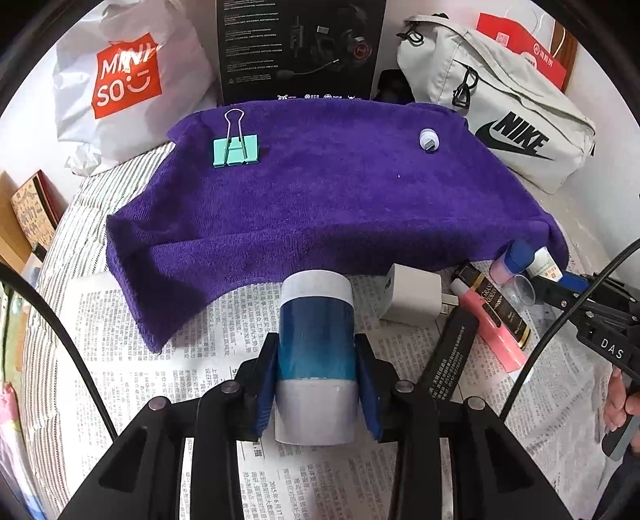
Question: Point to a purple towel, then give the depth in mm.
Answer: (320, 207), 172 millimetres

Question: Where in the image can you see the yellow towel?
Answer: I don't see the yellow towel anywhere in the frame.

